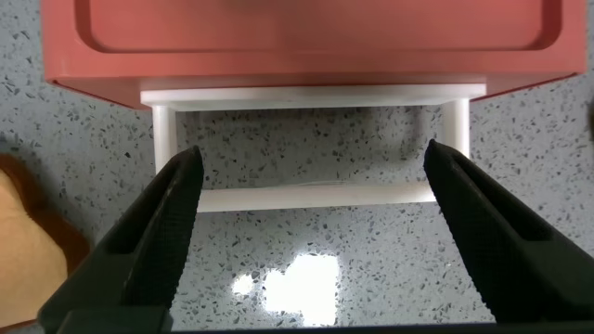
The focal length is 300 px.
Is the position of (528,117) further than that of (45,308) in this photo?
Yes

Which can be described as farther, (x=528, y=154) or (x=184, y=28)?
(x=528, y=154)

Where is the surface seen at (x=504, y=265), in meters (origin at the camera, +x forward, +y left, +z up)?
(0.075, -0.054, -0.025)

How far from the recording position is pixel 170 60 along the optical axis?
3.93 inches

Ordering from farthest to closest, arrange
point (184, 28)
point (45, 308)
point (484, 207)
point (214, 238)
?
1. point (214, 238)
2. point (184, 28)
3. point (484, 207)
4. point (45, 308)

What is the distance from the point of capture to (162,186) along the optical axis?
0.305 feet

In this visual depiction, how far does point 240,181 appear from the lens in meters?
0.181

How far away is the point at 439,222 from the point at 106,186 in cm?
20.5

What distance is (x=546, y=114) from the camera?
0.635 ft

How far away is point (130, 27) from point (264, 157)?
98 mm

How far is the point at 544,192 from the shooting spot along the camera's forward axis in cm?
19.5

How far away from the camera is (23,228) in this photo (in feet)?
0.491

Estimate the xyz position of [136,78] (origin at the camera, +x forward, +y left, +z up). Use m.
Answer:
(0.102, 0.053, 0.030)

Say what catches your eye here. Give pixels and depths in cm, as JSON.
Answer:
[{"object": "red drawer", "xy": [306, 42], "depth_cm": 10.6}, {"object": "white handle", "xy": [306, 193], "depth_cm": 14.0}]

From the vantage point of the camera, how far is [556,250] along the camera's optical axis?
6.9 centimetres

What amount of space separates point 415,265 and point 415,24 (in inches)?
5.72

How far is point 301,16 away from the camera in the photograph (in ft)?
0.347

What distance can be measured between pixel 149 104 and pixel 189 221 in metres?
0.058
